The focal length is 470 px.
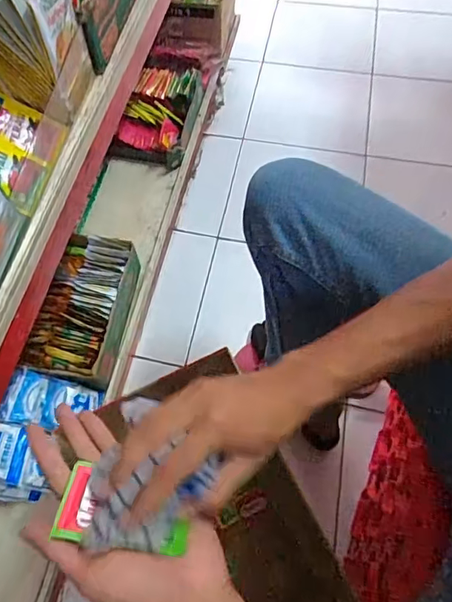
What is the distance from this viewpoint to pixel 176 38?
104.0cm

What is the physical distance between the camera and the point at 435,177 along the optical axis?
3.633 ft

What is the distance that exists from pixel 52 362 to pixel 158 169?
19.52 inches

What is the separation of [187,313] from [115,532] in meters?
0.781

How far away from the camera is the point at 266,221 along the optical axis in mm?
502

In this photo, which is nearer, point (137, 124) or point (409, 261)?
point (409, 261)

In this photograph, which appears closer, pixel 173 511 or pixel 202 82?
pixel 173 511

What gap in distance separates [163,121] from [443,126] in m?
0.815

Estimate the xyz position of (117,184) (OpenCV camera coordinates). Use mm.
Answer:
(-237, -255, 982)

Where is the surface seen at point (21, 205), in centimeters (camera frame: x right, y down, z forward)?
(-20.5, -9.6, 44.7)

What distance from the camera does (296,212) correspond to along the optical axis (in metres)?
0.484

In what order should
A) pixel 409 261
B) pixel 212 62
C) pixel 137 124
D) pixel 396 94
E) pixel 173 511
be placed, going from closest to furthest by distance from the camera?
pixel 173 511
pixel 409 261
pixel 137 124
pixel 212 62
pixel 396 94

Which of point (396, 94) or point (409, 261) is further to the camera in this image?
point (396, 94)

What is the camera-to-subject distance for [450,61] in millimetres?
1412

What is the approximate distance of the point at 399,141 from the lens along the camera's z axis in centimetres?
136.1

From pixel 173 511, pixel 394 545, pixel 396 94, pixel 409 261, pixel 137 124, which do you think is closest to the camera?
pixel 173 511

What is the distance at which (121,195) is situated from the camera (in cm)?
97.4

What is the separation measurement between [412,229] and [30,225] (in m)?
0.380

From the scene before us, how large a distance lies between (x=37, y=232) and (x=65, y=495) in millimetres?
244

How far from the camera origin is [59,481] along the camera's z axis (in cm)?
37.3

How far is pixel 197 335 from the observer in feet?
3.693

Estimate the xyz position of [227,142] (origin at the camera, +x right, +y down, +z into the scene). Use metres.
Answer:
(0.000, -0.399, 1.140)

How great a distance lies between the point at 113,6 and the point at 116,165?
0.482 m
